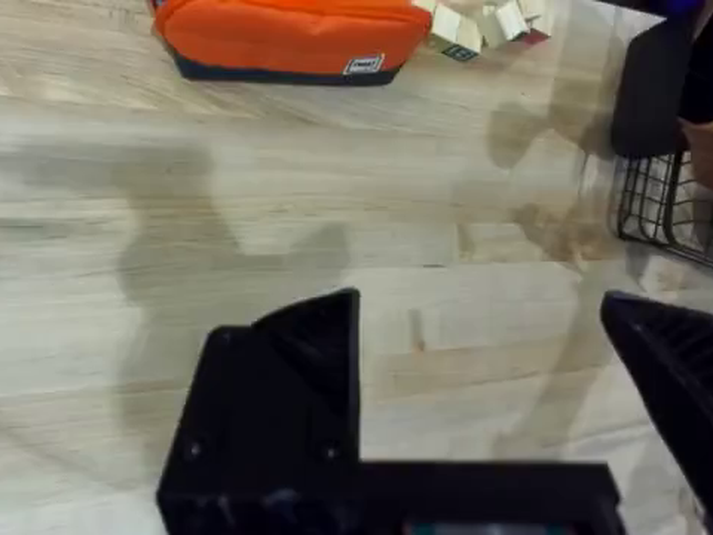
the spot at pixel (452, 210) distance from lens - 587 mm
real distance the spot at pixel (453, 329) to the spot at pixel (655, 470) - 405 mm
depth to the spot at pixel (70, 266) - 435 mm
nearest pick (the spot at pixel (655, 470), the spot at pixel (48, 223)) - the spot at pixel (48, 223)
camera-to-spot at pixel (453, 329) distance - 593 mm
Euclidean distance the spot at pixel (48, 223) to the spot at pixel (337, 176) - 253 mm
nearer to lens (the spot at pixel (337, 176) / the spot at pixel (519, 251)) - the spot at pixel (337, 176)
